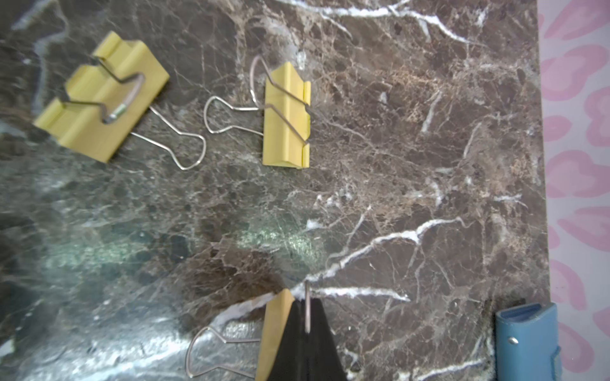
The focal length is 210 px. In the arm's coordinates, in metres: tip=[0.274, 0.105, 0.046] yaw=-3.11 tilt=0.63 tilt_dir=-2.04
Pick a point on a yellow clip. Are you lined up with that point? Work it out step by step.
Yellow clip: at (94, 135)
Going straight down, the gripper lands at: (282, 284)
Error right in the picture ≈ -0.088 m
Error up in the picture ≈ 0.071 m
Picture right, in the arm's axes = (cos(yaw), sin(yaw)) = (cos(-3.11), sin(-3.11)) = (-1.000, -0.032)
Picture up, in the arm's axes = (-sin(yaw), cos(yaw)) = (0.032, -1.000)
Move = error right × picture right + error up × picture up = -0.088 × (-1.000, -0.032) + 0.071 × (0.032, -1.000) = (0.090, -0.068) m
Goal = tip + move = (0.274, 0.105) + (0.090, -0.068) = (0.364, 0.037) m
Length of the move = √(0.090² + (-0.068)²) = 0.113 m
Lined up (within 0.02 m)? 0.113 ≥ 0.02, so no
